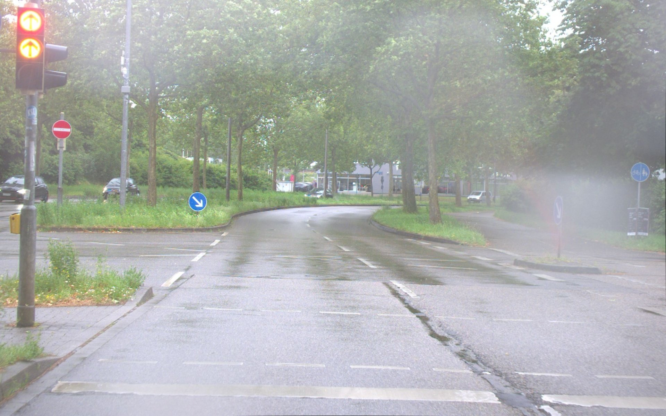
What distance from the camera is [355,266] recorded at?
22.6m

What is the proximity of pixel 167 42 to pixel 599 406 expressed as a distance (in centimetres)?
3567

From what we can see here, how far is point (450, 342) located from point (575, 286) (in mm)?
8516

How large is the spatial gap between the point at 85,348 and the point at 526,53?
39287mm

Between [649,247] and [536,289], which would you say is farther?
[649,247]

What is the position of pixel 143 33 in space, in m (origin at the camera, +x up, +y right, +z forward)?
(6.08, -6.74, 42.70)

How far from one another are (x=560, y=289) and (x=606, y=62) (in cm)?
2875

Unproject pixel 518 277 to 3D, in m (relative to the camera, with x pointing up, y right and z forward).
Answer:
(-1.33, 3.42, 21.61)

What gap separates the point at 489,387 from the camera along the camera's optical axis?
9.45m

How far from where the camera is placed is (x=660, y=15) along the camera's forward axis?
161ft

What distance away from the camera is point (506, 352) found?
11678 millimetres

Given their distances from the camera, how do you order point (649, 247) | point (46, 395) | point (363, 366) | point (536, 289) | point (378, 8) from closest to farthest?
point (46, 395)
point (363, 366)
point (536, 289)
point (649, 247)
point (378, 8)

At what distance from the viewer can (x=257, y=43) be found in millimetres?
48844

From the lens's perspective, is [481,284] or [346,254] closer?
[481,284]

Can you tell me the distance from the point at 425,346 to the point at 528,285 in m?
8.55

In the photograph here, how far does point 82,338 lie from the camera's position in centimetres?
1167

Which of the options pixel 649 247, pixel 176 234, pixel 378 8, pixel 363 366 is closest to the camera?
pixel 363 366

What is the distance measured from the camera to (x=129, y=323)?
12543 mm

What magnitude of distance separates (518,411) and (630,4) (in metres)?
40.9

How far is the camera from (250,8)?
43.2 meters

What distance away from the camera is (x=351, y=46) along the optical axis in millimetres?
46806

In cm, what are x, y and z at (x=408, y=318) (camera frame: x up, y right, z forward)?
(-137, 93, 1428)

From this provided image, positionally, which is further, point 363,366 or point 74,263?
point 74,263
